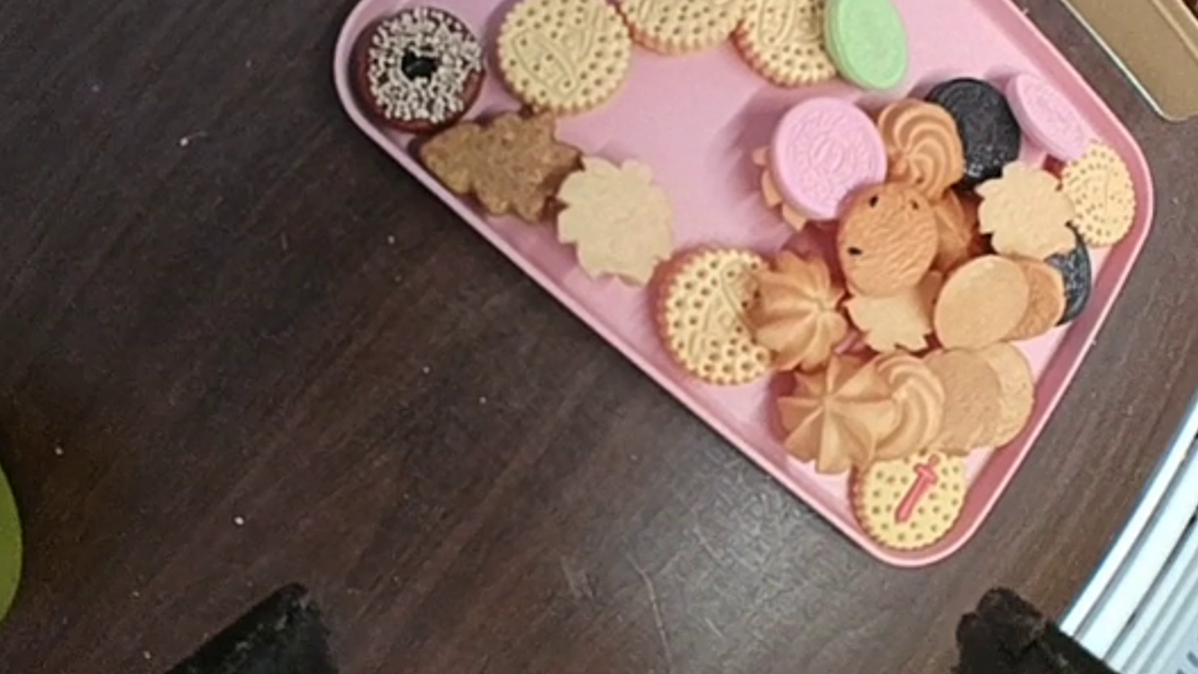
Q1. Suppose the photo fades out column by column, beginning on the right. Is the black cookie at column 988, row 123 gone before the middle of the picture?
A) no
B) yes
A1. B

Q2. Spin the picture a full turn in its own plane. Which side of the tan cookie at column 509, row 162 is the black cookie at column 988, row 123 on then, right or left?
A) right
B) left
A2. A

